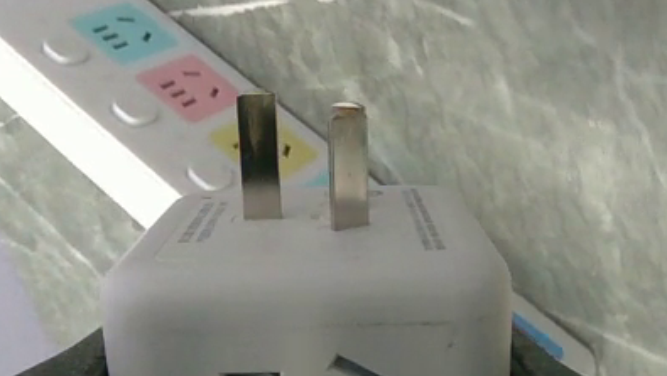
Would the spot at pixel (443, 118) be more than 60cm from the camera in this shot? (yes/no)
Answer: no
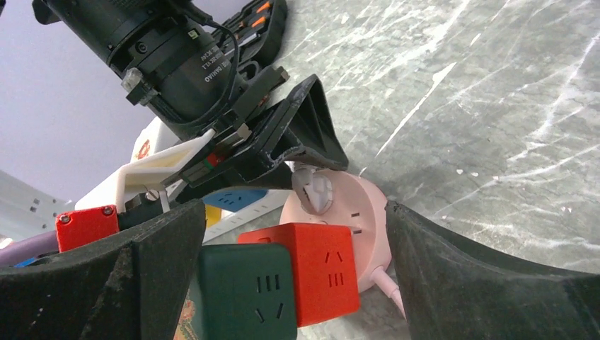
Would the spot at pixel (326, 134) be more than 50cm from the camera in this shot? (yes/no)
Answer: no
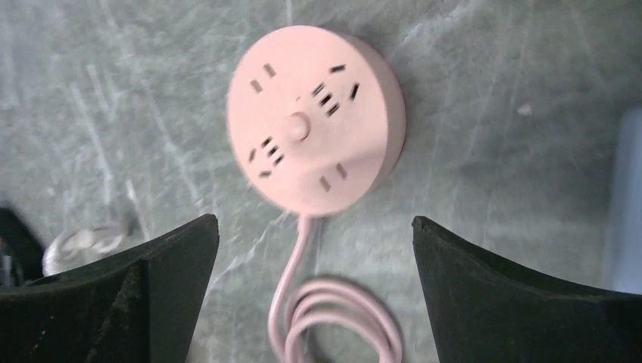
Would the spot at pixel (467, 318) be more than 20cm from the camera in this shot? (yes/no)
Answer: no
